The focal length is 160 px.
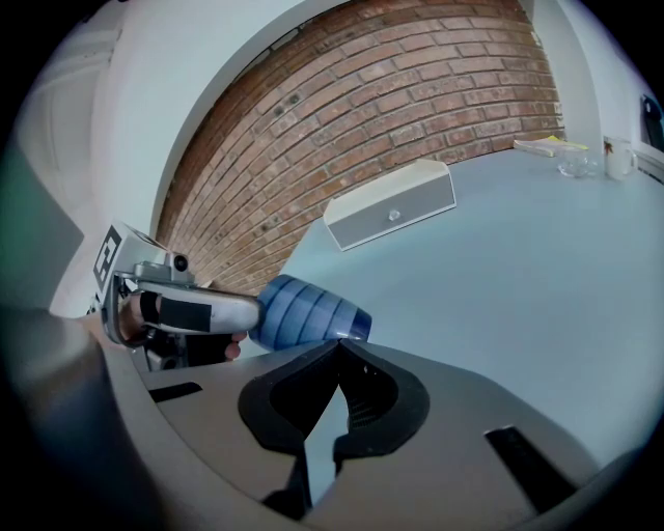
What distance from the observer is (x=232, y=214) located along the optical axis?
707mm

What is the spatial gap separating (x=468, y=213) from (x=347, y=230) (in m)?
0.219

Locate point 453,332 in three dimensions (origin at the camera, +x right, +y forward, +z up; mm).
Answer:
(103, 116, -62)

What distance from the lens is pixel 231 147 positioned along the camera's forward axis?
495 millimetres

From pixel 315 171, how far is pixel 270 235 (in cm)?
40.4

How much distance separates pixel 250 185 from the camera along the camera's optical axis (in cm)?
59.8

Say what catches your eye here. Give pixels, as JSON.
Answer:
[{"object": "cup", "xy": [574, 163]}]

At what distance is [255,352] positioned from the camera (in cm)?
22.2

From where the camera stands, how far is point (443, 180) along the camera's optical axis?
0.216 metres

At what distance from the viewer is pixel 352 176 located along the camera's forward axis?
0.526 m

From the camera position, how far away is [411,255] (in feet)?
0.714

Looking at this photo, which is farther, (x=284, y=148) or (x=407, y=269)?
(x=284, y=148)

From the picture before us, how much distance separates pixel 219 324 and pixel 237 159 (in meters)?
0.748

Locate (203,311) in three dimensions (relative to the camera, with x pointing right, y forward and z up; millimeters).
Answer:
(-90, 83, -32)

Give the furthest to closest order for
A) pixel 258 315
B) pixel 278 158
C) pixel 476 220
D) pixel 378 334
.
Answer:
pixel 278 158 → pixel 476 220 → pixel 378 334 → pixel 258 315

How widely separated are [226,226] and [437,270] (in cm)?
98.7

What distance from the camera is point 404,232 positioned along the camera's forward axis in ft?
0.873
